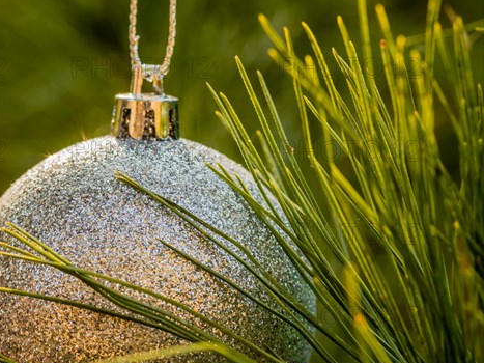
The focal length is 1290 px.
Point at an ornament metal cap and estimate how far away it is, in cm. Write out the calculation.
Position in the image: (145, 109)
Edges: (143, 139), (148, 64)
Apparent span = √((148 − 143)² + (139 − 64)²) = 75 px
Actual span ≈ 1.3 cm
Depth = focal length × actual span ÷ apparent span = 1290 × 1.3 ÷ 75 = 22.4 cm
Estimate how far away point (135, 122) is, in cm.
22.3
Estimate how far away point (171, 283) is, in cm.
20.1
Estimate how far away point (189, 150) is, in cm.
21.9
